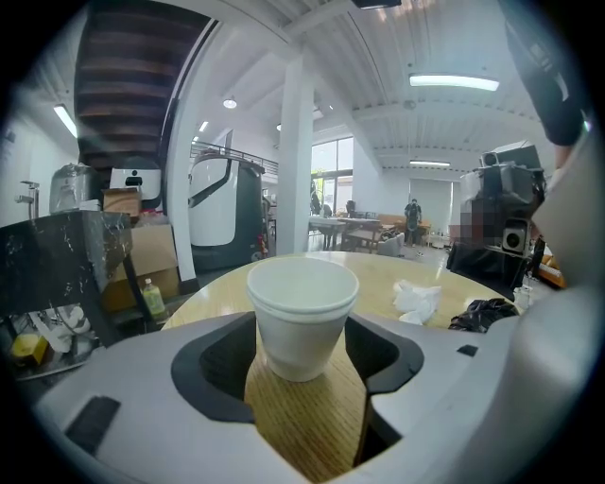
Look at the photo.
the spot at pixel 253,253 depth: 1.35 m
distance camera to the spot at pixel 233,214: 1.16 m
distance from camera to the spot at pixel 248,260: 1.31 m
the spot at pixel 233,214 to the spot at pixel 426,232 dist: 5.06 m
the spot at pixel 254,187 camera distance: 1.29 m
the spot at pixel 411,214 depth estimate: 3.64 m
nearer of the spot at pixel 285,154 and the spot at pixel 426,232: the spot at pixel 285,154
